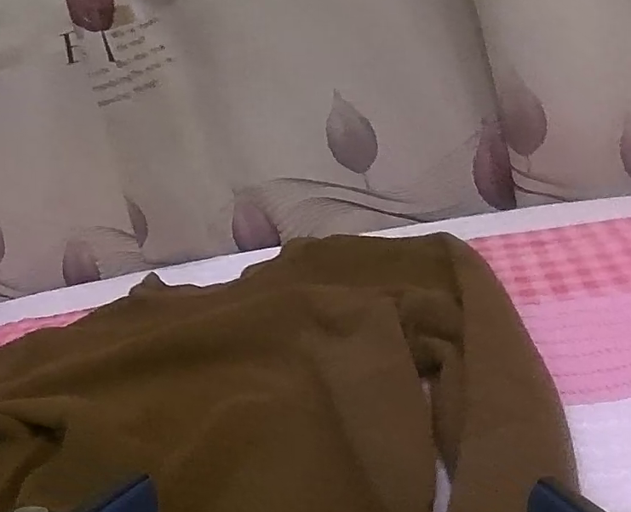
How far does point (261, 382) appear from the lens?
420 mm

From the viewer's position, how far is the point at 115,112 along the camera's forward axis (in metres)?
0.686

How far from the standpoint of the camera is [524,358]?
0.336 m

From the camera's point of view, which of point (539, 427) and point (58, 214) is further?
point (58, 214)

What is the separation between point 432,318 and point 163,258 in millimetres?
439

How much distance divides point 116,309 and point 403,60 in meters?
0.384

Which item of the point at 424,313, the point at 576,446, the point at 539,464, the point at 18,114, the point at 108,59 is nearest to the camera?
the point at 539,464

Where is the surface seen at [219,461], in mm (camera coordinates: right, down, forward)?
(-54, 113, 339)

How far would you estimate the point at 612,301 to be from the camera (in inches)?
16.89

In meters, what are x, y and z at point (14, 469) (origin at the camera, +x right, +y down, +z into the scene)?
(-0.206, 0.139, 0.377)

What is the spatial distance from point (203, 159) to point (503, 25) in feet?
1.167

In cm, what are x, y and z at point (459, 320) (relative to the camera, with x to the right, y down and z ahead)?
(9.2, 4.0, 39.9)

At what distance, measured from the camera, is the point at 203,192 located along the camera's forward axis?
725mm

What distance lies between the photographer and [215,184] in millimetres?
720

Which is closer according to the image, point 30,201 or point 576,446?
point 576,446

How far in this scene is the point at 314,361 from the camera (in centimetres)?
41.3

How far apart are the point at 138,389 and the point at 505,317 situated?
10.58 inches

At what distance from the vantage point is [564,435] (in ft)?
0.900

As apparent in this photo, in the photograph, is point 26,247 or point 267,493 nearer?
point 267,493

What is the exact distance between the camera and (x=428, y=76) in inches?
25.28

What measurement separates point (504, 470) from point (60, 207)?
67.5 cm

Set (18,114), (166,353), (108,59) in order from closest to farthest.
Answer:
(166,353) < (108,59) < (18,114)

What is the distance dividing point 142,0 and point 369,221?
358mm
